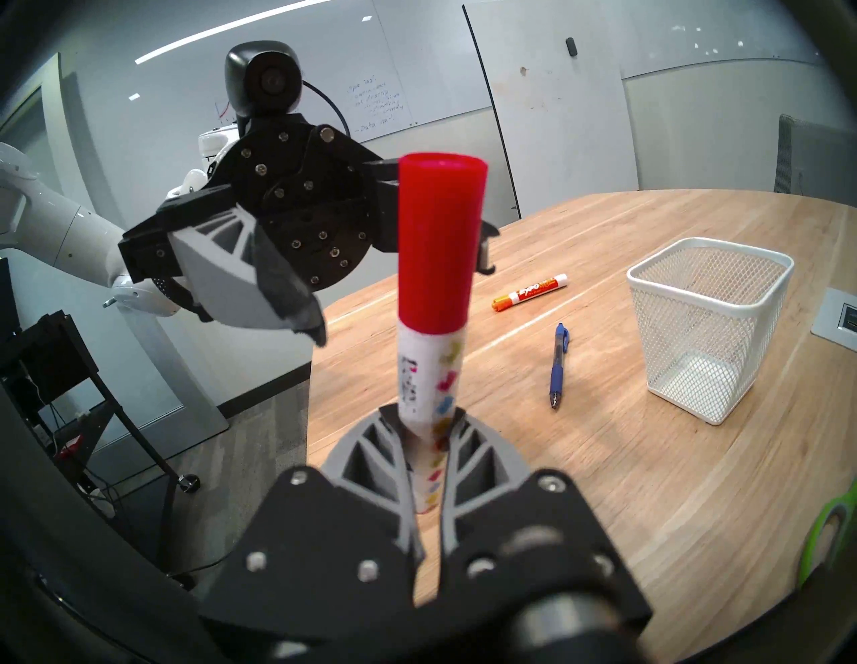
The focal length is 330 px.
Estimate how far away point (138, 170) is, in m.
1.402
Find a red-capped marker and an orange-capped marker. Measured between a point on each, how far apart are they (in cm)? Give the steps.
Red-capped marker: at (439, 260), depth ≈ 6.9 cm
Orange-capped marker: at (529, 291), depth ≈ 47.3 cm
Offset in the image plane ≈ 15.5 cm
Depth offset = 47.3 - 6.9 = 40.4 cm
Straight-line distance = √(offset in the image plane² + depth offset²) = √(15.5² + 40.4²) = 43.3 cm
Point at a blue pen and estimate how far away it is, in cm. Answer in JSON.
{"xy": [557, 367], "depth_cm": 31.6}
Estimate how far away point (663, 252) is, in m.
0.237
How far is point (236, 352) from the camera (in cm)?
191.7
